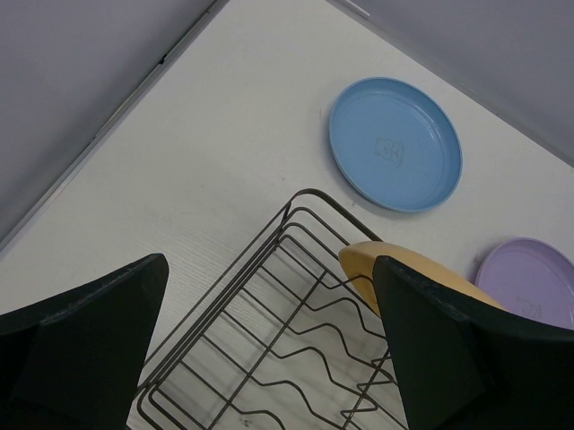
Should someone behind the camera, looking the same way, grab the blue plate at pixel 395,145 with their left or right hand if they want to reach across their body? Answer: left
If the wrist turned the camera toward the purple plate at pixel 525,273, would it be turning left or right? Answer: right
